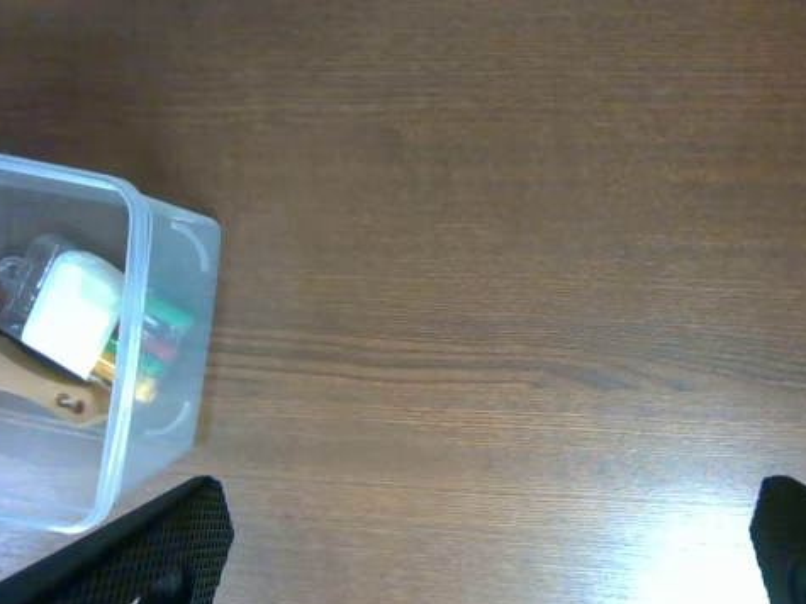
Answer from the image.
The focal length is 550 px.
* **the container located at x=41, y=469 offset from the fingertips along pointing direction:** 229 millimeters
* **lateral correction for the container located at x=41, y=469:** left
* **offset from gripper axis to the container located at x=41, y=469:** left by 315 millimeters / down by 196 millimeters
